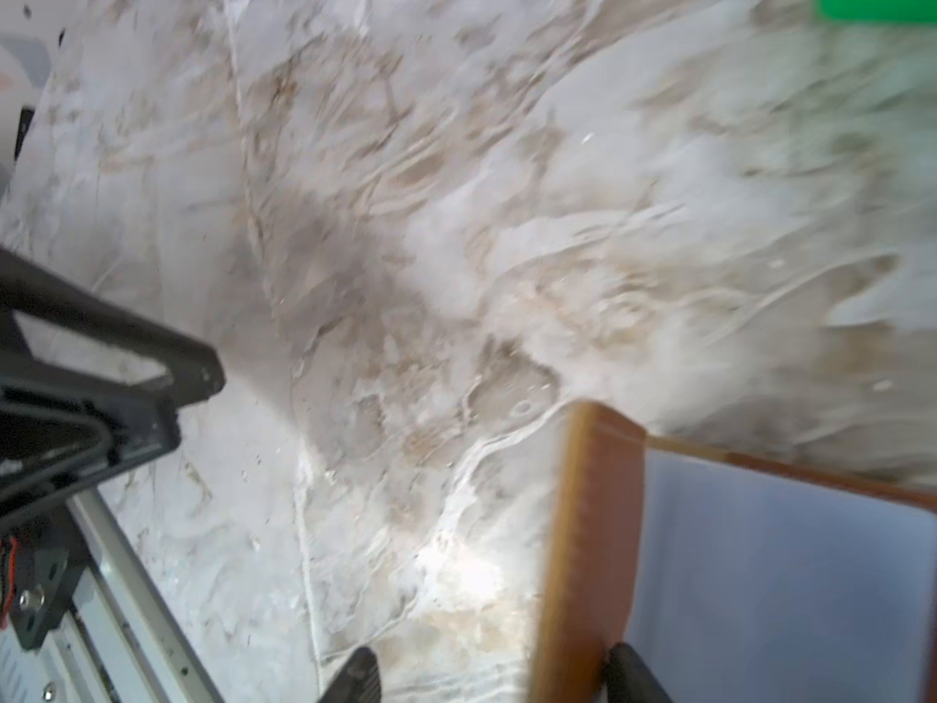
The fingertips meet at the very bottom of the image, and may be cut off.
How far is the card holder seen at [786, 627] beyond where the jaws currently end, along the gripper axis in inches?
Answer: 0.7 inches
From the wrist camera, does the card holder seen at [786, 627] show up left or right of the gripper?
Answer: Right
